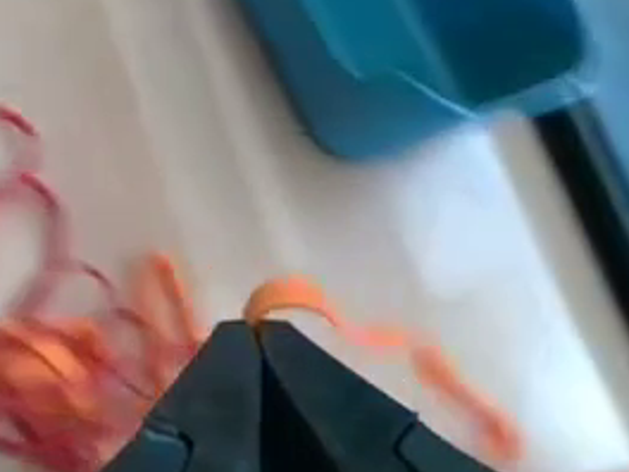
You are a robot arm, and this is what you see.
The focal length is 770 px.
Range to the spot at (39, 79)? 9.3 inches
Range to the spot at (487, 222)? 13.1 inches
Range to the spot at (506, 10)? 13.2 inches
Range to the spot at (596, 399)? 13.1 inches
